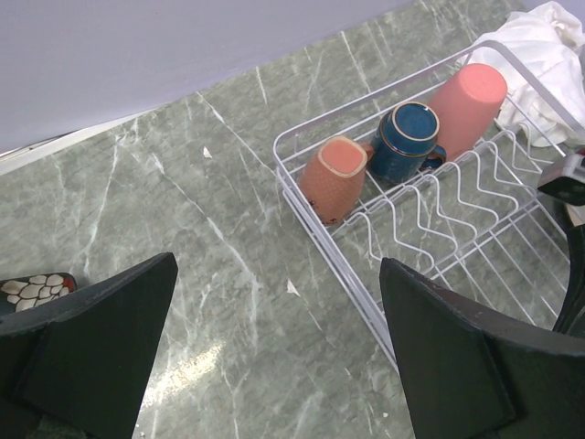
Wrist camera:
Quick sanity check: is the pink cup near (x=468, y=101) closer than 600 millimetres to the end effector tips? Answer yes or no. Yes.
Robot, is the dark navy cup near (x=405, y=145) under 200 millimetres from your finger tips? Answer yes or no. No.
